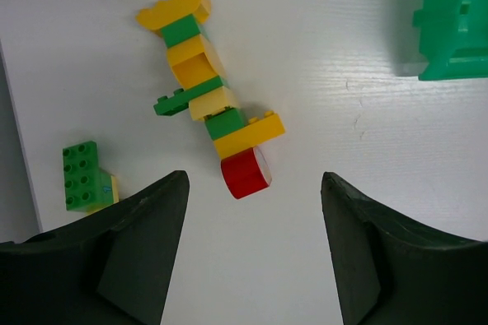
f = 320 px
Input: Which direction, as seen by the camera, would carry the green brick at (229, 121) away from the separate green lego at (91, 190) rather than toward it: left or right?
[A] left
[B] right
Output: B
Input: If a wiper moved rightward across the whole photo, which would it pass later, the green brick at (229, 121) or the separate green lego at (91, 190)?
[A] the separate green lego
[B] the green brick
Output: B
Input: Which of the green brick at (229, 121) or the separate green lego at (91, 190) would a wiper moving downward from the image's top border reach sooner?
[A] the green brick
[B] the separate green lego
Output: A
